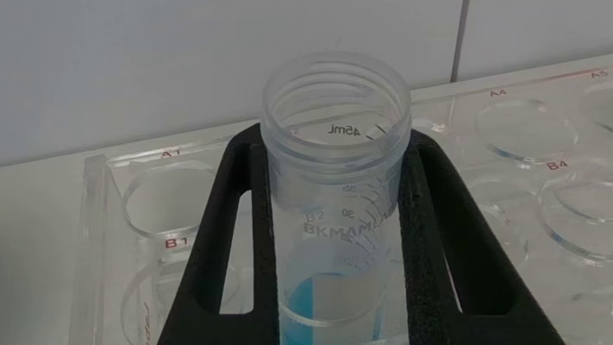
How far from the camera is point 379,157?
112mm

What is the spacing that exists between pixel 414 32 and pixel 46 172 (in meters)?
0.207

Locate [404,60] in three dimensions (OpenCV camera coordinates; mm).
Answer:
(53, -61, 305)

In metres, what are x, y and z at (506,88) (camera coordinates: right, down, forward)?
(0.111, -0.047, 0.312)

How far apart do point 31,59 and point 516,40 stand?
255 mm

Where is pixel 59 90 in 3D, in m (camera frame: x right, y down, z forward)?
(-0.121, -0.040, 0.265)

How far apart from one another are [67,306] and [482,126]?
213 millimetres

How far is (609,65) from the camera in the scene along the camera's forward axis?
331 millimetres

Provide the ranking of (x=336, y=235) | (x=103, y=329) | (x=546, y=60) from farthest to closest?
(x=546, y=60), (x=103, y=329), (x=336, y=235)

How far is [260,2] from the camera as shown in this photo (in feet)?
0.852

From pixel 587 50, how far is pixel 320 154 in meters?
0.288

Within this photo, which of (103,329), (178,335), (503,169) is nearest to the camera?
(178,335)

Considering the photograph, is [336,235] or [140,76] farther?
[140,76]

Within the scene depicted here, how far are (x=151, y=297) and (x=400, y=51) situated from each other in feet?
0.583

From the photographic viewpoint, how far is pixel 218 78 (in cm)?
28.3

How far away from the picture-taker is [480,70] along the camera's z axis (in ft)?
1.061

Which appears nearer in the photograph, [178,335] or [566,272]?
[178,335]

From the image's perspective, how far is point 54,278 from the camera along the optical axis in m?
0.242

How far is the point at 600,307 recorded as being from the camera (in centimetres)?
21.1

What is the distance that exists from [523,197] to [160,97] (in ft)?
0.595

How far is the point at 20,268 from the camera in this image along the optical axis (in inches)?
9.70

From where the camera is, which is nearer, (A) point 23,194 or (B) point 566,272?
(B) point 566,272

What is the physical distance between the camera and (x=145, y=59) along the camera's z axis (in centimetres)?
26.5
